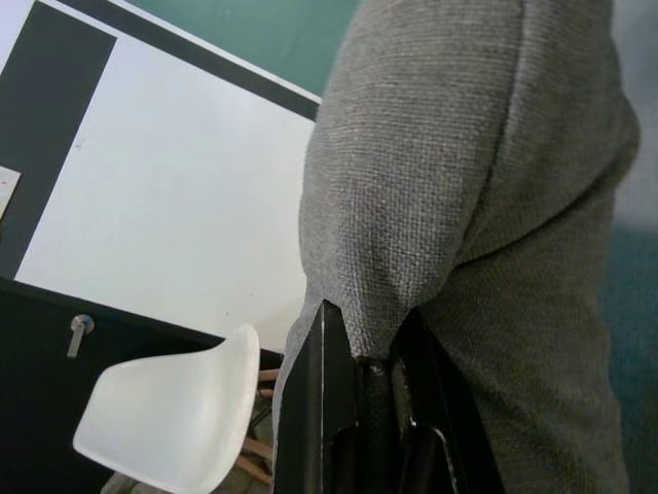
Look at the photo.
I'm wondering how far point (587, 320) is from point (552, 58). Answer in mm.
74 millimetres.
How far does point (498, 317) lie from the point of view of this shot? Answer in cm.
10.1 centimetres.
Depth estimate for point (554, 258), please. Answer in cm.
10.2 centimetres.
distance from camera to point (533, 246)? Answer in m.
0.099 metres.
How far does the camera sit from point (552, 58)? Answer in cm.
7.4 centimetres.
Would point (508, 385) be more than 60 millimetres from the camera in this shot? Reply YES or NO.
YES.
